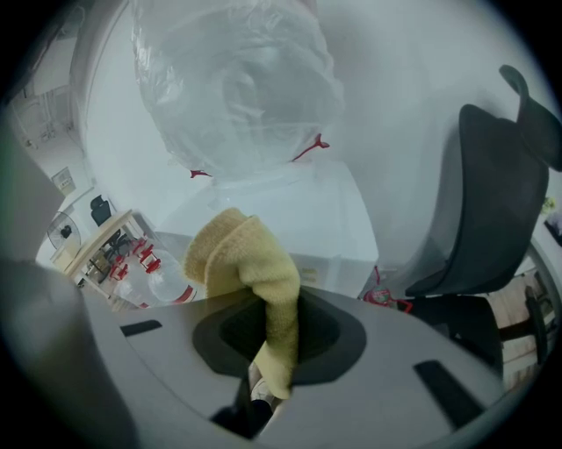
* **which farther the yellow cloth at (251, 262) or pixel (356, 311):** The yellow cloth at (251, 262).
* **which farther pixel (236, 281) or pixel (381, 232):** Pixel (381, 232).
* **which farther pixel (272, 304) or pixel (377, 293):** Pixel (377, 293).
